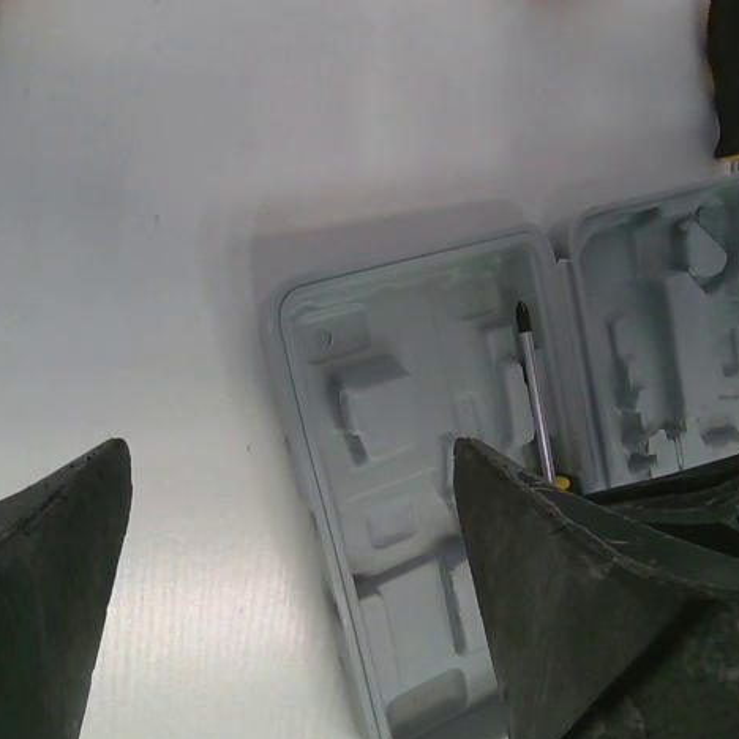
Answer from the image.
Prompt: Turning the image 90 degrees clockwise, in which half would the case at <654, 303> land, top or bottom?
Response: Bottom.

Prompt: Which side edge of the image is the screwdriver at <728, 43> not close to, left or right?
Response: Left.

